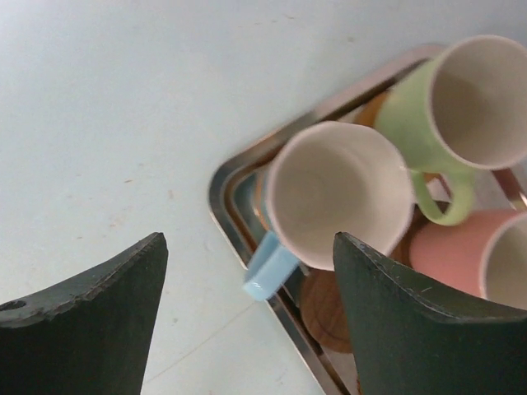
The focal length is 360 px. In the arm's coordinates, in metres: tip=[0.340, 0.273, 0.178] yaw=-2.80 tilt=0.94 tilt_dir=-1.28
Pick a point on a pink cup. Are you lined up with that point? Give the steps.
Pink cup: at (515, 257)
Going straight down, the gripper lands at: (236, 228)
Error right in the image: about 0.204 m
Error up in the image: about -0.020 m
Image right, in the arm's axes = (cos(yaw), sin(yaw)) = (cos(-2.80), sin(-2.80)) = (-0.942, -0.335)
Image up, in the arm's axes = (-sin(yaw), cos(yaw)) = (0.335, -0.942)
Move = error right * image right + error up * image up = 0.204 * (-0.942, -0.335) + (-0.020) * (0.335, -0.942) = (-0.199, -0.050) m
Target = tip + move = (0.340, 0.273) + (-0.199, -0.050) = (0.141, 0.223) m
Length of the move = sqrt((-0.199)^2 + (-0.050)^2) = 0.205 m
Lined up (within 0.02 m)? 0.205 >= 0.02, so no
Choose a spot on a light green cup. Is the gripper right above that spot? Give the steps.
Light green cup: at (464, 115)
Going straight down, the gripper lands at: (236, 228)
Error right in the image: about 0.167 m
Error up in the image: about 0.085 m
Image right, in the arm's axes = (cos(yaw), sin(yaw)) = (cos(-2.80), sin(-2.80)) = (-0.942, -0.335)
Image up, in the arm's axes = (-sin(yaw), cos(yaw)) = (0.335, -0.942)
Move = error right * image right + error up * image up = 0.167 * (-0.942, -0.335) + 0.085 * (0.335, -0.942) = (-0.129, -0.136) m
Target = tip + move = (0.340, 0.273) + (-0.129, -0.136) = (0.211, 0.137) m
Length of the move = sqrt((-0.129)^2 + (-0.136)^2) = 0.187 m
Lined up (within 0.02 m)? 0.187 >= 0.02, so no
